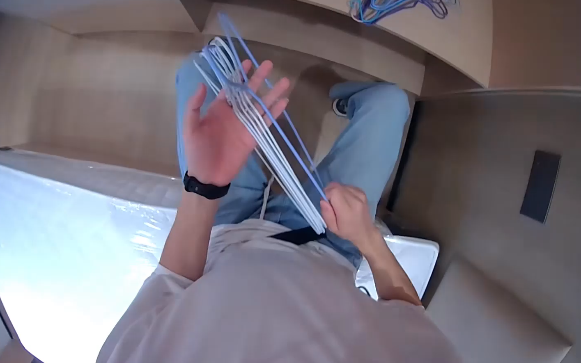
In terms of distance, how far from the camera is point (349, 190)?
38.3cm

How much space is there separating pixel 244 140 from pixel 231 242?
0.759 ft

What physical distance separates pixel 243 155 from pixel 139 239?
41.4 cm

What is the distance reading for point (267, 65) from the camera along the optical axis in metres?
0.301

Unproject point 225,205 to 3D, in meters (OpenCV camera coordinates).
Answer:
(-0.133, 0.048, 0.501)

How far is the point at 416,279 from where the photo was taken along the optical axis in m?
0.657

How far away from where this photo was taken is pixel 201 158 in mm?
293

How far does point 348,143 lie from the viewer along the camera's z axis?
530 mm

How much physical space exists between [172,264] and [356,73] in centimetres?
94.2

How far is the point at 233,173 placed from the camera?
0.320 m

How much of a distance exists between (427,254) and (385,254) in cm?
32.8

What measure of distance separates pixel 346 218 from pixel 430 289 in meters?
0.527

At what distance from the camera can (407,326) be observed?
0.267 metres

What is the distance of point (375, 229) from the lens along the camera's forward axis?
1.369ft

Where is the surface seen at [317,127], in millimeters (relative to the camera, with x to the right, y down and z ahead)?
(107, -217, 1000)

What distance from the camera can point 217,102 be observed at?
295mm

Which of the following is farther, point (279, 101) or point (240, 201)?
point (240, 201)

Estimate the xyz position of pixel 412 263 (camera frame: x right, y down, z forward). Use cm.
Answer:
(35.6, 23.5, 64.8)

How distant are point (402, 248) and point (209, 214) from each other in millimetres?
548
